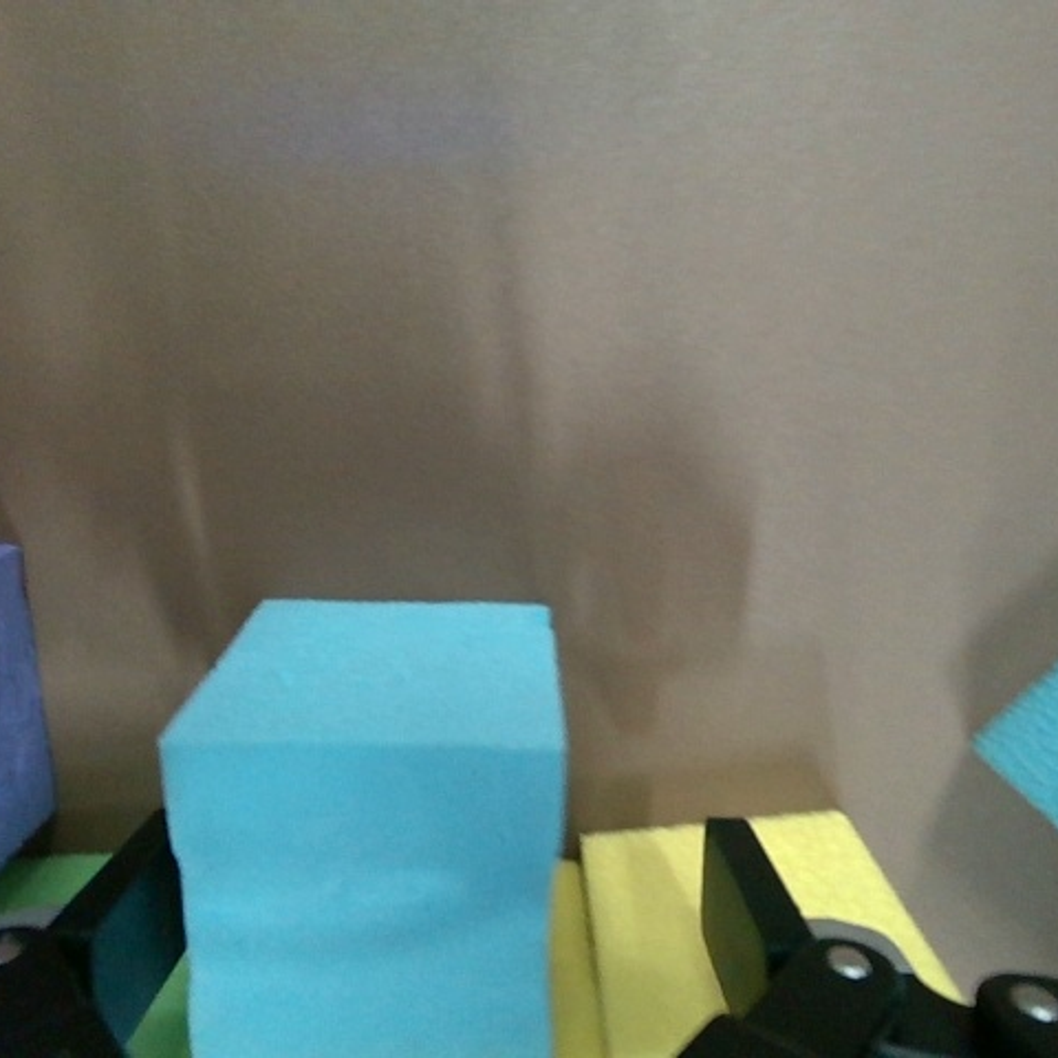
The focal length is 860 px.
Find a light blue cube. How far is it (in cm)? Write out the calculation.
Position in the image: (371, 816)
Edge pixels: (170, 829), (563, 829)
Size in the image = 563 - 170 = 393 px
True size ~ 5.6 cm
Depth = focal length * true size / size in the image = 860 * 5.6 / 393 = 12.3 cm
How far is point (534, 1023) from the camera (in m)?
0.13
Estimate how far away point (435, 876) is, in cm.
12.2
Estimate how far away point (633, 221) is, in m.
0.16
